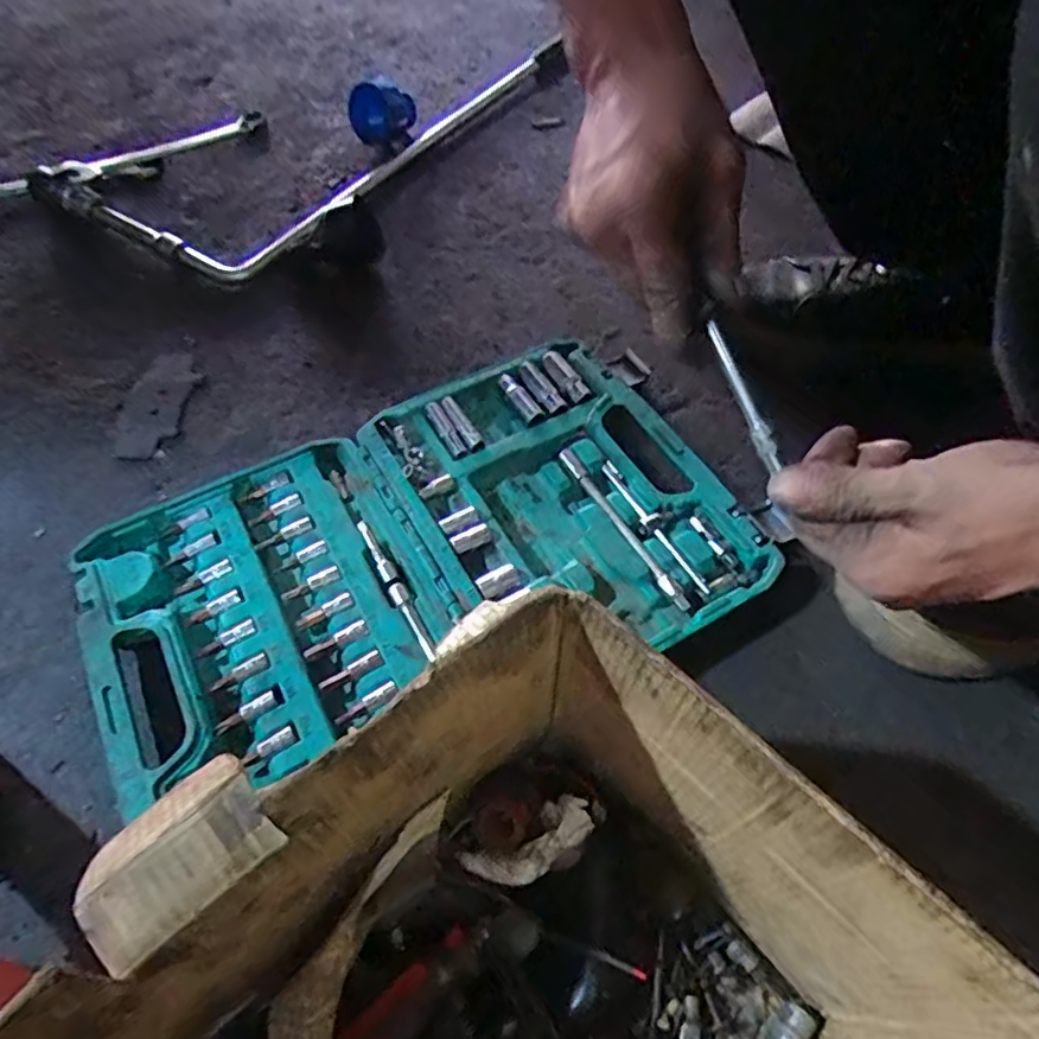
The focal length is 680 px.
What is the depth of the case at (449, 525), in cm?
43.3
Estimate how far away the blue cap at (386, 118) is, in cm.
75.2
